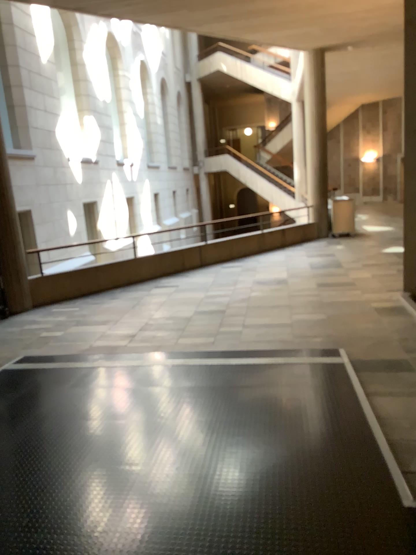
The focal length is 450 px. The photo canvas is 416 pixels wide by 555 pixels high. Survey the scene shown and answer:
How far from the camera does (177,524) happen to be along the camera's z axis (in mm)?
2221

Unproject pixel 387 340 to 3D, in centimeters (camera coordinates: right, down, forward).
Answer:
(193, 74, 483)

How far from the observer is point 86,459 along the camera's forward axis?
2850mm

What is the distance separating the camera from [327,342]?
4.84m

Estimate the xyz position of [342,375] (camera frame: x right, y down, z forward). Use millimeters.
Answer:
(1201, 920, 4016)

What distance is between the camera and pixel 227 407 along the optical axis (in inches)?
135

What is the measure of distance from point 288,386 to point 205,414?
837 millimetres

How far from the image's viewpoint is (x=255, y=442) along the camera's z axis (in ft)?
9.61

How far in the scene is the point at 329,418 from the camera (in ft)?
10.5

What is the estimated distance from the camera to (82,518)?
230 centimetres

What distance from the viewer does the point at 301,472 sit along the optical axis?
8.43 feet

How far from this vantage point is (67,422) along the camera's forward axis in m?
3.39

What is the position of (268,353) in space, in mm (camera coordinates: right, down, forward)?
(627, 834, 4605)

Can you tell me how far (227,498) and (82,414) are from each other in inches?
61.2

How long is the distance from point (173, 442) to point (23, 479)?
92 cm

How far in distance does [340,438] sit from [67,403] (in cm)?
214
